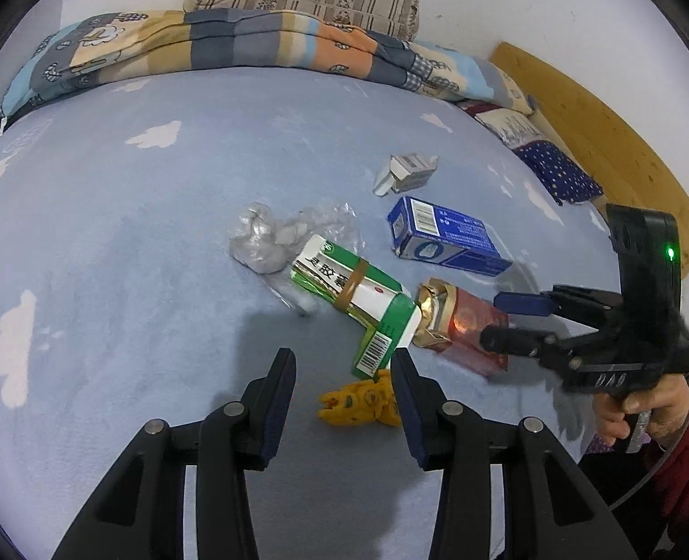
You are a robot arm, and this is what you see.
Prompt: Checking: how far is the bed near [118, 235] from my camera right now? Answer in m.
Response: It's roughly 0.169 m from the lens.

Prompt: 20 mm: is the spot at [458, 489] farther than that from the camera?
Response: Yes

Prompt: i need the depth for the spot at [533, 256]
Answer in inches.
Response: Maybe 13.1 in.

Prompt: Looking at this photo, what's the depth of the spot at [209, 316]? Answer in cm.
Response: Somewhere near 16.1 cm.

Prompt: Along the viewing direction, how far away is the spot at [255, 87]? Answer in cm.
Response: Maybe 40.7 cm.

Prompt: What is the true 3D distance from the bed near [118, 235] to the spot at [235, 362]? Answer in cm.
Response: Roughly 14.9 cm in a straight line.

